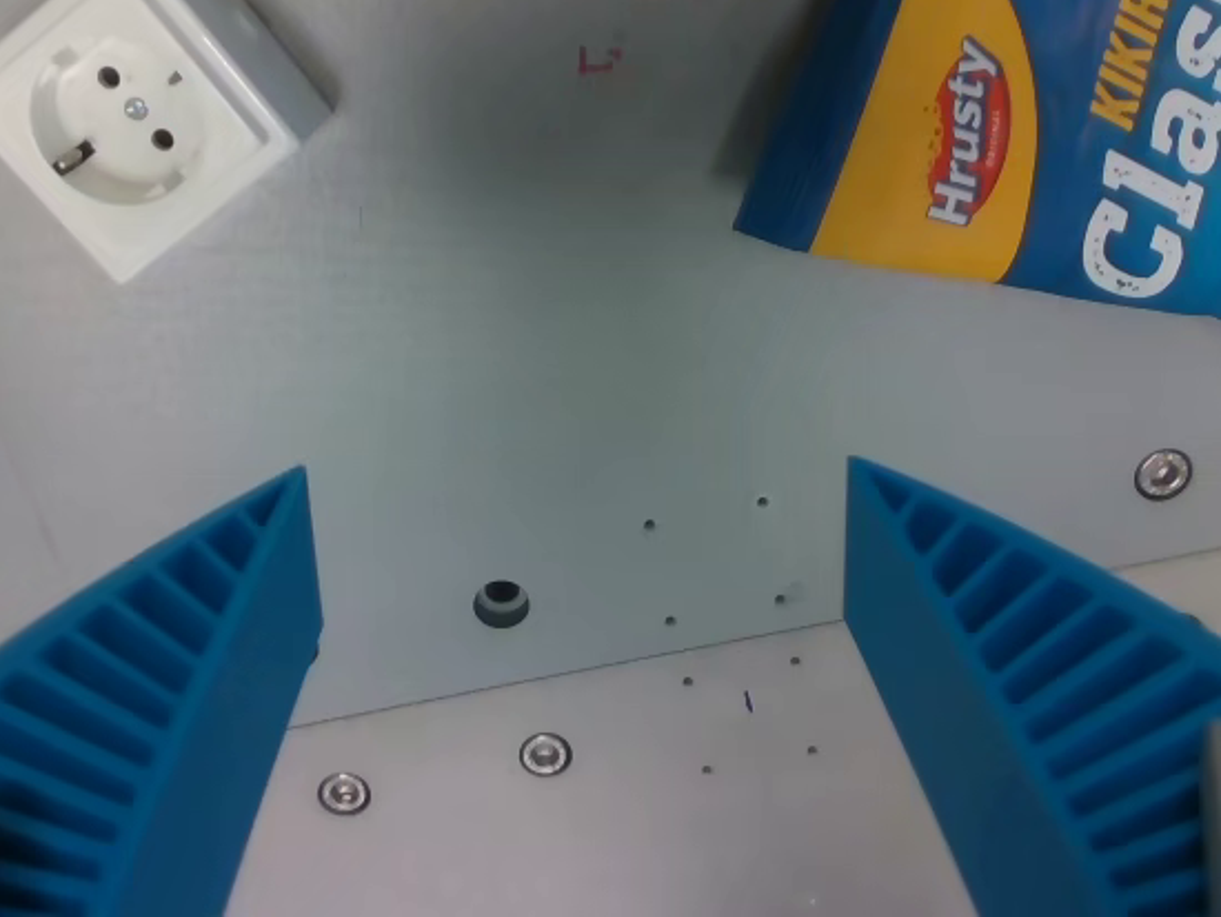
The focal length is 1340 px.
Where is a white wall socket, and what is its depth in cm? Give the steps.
Position in the image: (143, 96)
Edge pixels: (35, 192), (247, 9)
Apparent size = sqrt((247 - 35)**2 + (192 - 9)**2) = 280 px
Actual size ~ 7.1 cm
Distance from the camera = focal length * actual size / apparent size = 1340 * 7.1 / 280 = 34.0 cm
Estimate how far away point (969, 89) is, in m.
0.34
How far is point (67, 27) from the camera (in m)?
0.32
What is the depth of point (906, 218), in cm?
35.4
